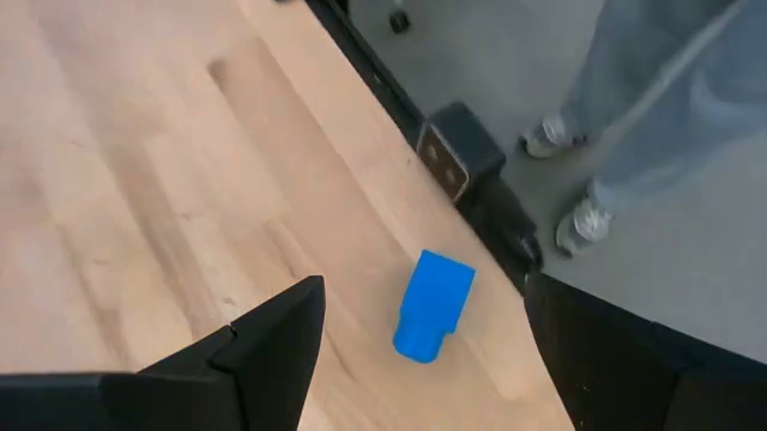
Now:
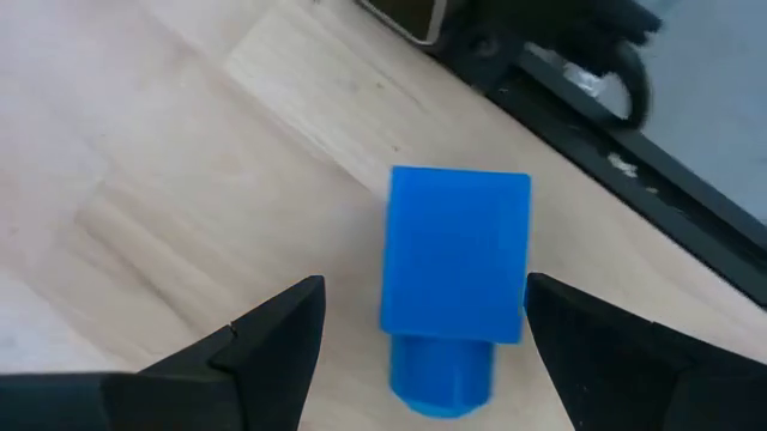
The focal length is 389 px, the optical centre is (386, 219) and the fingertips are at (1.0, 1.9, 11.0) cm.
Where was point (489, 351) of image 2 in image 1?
[441, 337]
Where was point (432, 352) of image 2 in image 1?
[416, 328]
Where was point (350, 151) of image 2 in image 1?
[404, 236]
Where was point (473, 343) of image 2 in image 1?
[436, 330]
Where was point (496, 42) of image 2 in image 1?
[483, 209]
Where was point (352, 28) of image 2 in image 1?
[423, 180]
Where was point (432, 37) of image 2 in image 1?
[456, 198]
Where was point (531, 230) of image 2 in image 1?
[468, 295]
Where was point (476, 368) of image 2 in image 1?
[434, 342]
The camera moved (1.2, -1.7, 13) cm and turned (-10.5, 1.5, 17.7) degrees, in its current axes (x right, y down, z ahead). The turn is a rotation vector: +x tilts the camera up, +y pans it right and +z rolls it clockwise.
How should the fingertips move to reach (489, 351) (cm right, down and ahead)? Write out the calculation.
Same point in image 1: (441, 337)
Lens distortion: small
Without the rotation = (441, 337) rotated by (10.5, -1.5, -17.7) degrees = (450, 244)
Shift in y = 244 - 351 = -107 px
Pixels from centre = 244 - 219 = 25 px
Depth = (focal length * move down - pixels from centre * move ahead) / shift = (389 * (-1.7) - 25 * 13) / (-107) = (-661.3 - 325) / (-107) = -986.3 / (-107) = 9.2 cm
Right of the camera = (x - centre x) * depth / focal length = (489 - 386) * 9.2 / 389 = 2.4 cm
Down from the camera = (y - centre y) * depth / focal length = (351 - 219) * 9.2 / 389 = 3.1 cm
Offset = (right, down, depth) - fingertips = (2.4, 3.1, 9.2) - (1.0, 1.9, 11.0) = (1.4, 1.2, -1.8) cm
Would closing now pinch that exact spot? yes
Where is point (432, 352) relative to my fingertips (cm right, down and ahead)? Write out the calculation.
Same point in image 1: (416, 328)
Lens distortion: small
Without the rotation = (416, 328) rotated by (10.5, -1.5, -17.7) degrees = (425, 243)
Shift in y = 243 - 352 = -109 px
Pixels from centre = 243 - 219 = 24 px
Depth = (focal length * move down - pixels from centre * move ahead) / shift = (389 * (-1.7) - 24 * 13) / (-109) = (-661.3 - 312) / (-109) = -973.3 / (-109) = 8.9 cm
Right of the camera = (x - centre x) * depth / focal length = (432 - 386) * 8.9 / 389 = 1.1 cm
Down from the camera = (y - centre y) * depth / focal length = (352 - 219) * 8.9 / 389 = 3.0 cm
Offset = (right, down, depth) - fingertips = (1.1, 3.0, 8.9) - (1.0, 1.9, 11.0) = (0.1, 1.1, -2.1) cm
Would closing now pinch that exact spot? yes
